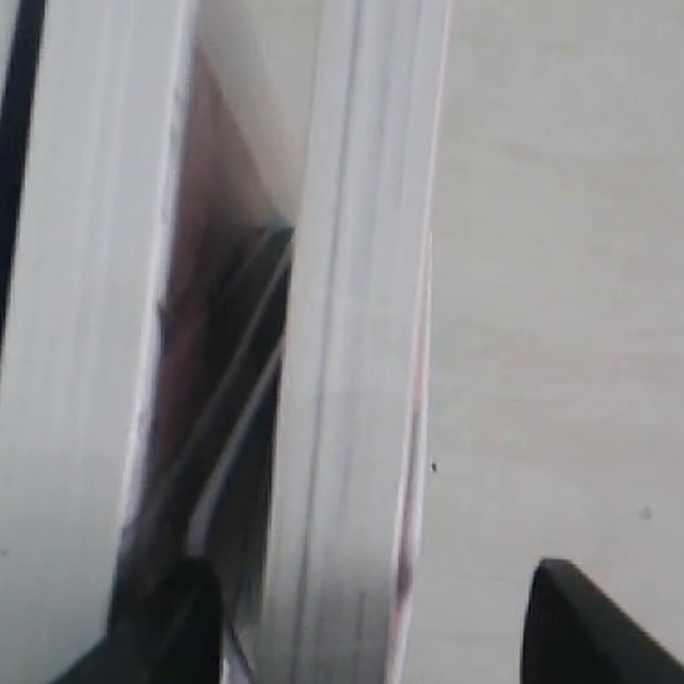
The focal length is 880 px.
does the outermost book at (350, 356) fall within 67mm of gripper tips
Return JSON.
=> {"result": true}
